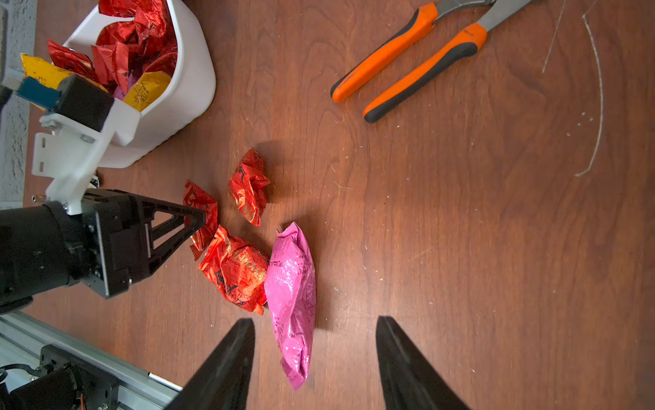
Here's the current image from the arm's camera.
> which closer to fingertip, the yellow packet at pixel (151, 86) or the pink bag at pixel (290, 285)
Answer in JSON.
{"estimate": "pink bag"}
